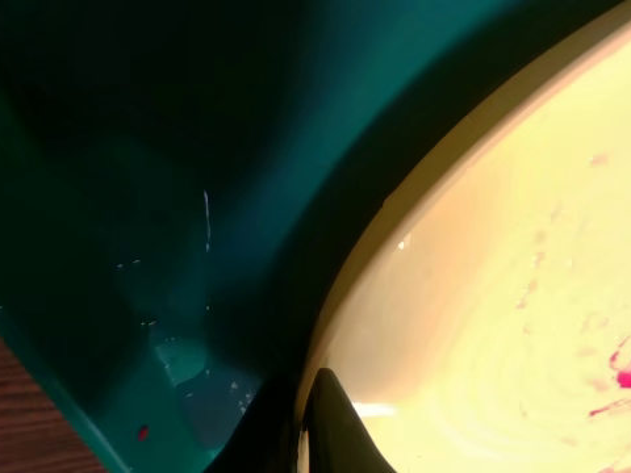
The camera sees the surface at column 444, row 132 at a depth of 7 centimetres.
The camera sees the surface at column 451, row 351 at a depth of 10 centimetres.
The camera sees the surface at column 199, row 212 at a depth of 7 centimetres.
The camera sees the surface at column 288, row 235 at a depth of 8 centimetres.
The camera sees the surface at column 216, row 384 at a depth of 10 centimetres.
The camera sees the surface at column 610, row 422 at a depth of 13 centimetres.
